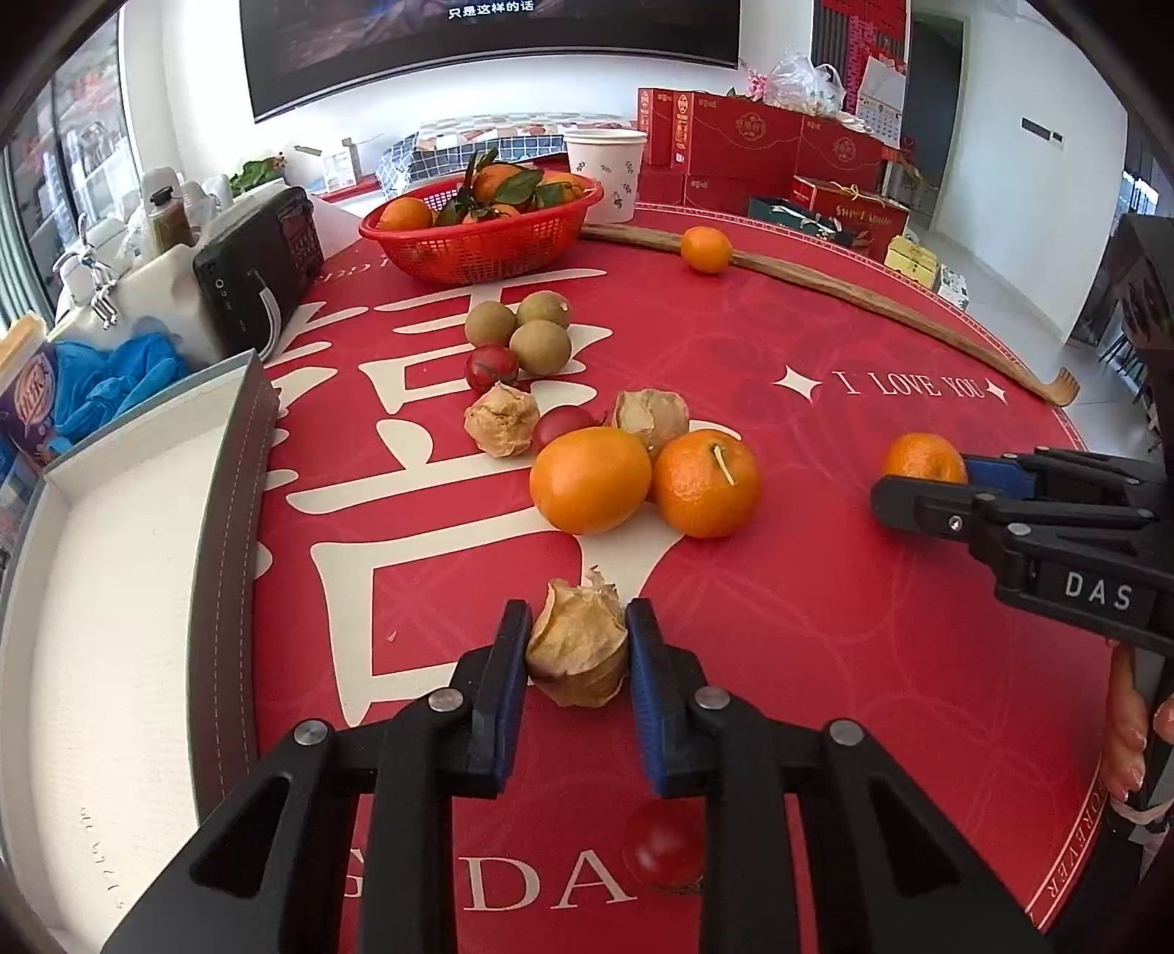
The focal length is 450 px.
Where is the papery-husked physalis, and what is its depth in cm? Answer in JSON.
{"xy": [579, 646], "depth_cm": 10.1}
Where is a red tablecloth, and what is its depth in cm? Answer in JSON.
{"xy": [806, 660], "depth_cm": 11.8}
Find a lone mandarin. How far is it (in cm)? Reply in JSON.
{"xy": [704, 249], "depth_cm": 24.8}
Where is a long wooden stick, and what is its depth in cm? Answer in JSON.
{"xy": [881, 309], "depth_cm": 24.6}
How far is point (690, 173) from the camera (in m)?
1.04
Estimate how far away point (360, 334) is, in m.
0.23
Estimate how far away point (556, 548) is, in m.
0.14
